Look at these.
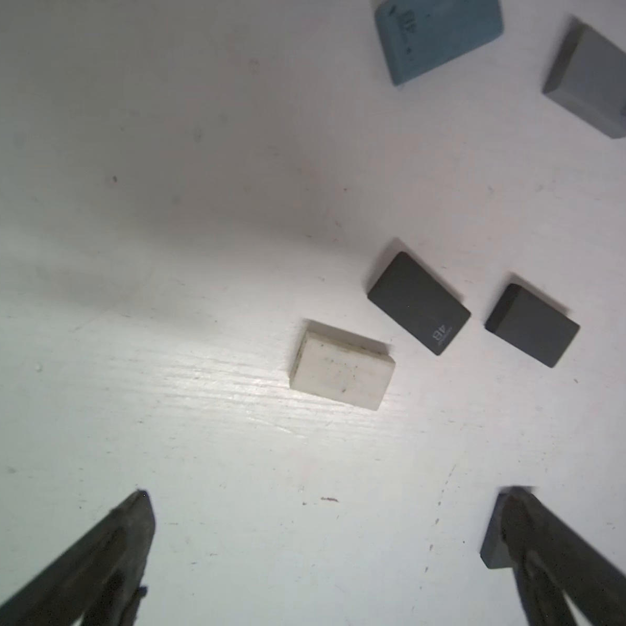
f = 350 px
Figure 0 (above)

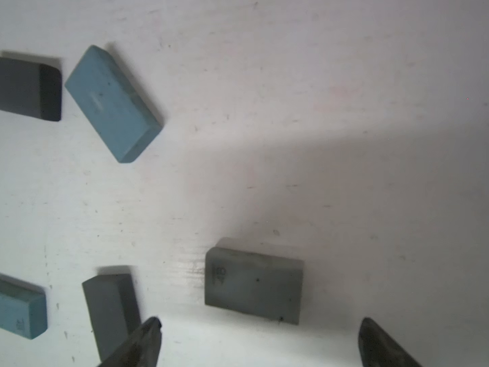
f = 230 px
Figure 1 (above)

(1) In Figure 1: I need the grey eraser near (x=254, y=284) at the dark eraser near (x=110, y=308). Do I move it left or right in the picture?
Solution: left
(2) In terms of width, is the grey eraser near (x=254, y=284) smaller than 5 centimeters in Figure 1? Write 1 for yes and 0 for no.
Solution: 1
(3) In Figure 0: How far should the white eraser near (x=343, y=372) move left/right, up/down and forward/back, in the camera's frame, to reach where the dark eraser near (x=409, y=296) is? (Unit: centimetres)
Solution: right: 3.0 centimeters, then up: 3.2 centimeters, then back: 0.2 centimeters
